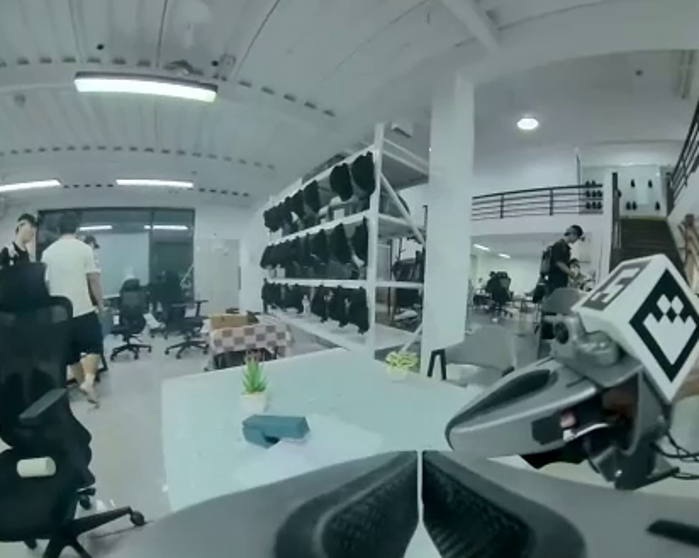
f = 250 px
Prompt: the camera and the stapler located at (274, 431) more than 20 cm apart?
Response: yep

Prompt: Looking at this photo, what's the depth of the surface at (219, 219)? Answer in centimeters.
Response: The surface at (219, 219) sits about 524.6 cm away.

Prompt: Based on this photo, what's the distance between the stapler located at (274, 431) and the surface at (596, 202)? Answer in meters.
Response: 8.311 m or so.

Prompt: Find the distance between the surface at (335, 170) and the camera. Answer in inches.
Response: Close to 68.6 in.

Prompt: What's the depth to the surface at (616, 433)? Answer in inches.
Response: The depth is 3.4 in.

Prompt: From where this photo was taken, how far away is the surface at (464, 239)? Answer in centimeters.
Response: Estimated at 166.9 cm.

